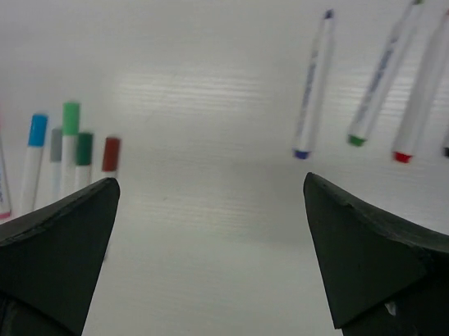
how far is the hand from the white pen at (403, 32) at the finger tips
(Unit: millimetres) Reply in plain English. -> The distance from the fingertips to the white pen at (403, 32) is 185mm.
